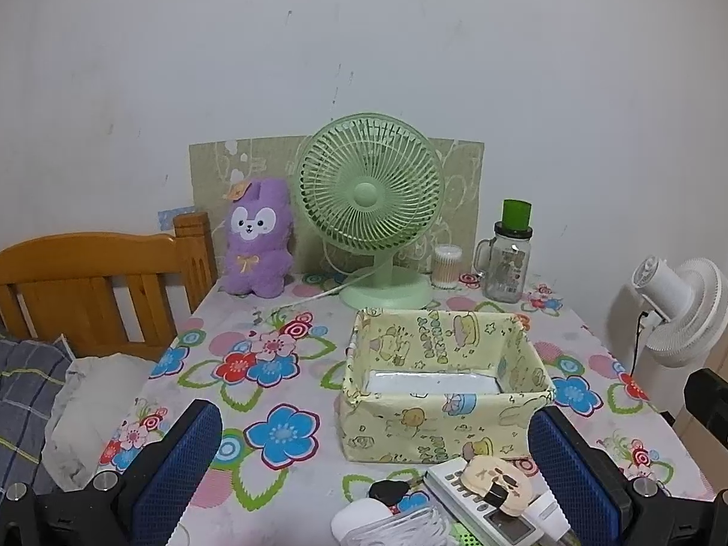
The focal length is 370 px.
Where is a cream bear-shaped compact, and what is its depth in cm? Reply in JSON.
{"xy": [490, 477], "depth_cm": 30.0}
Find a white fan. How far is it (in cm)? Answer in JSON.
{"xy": [691, 299], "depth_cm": 64.2}
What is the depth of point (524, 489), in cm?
29.5
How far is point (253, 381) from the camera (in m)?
0.467
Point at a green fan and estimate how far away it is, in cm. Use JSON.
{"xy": [367, 185], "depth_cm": 49.0}
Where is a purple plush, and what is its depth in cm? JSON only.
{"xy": [260, 218], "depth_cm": 65.2}
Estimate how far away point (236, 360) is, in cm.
50.6
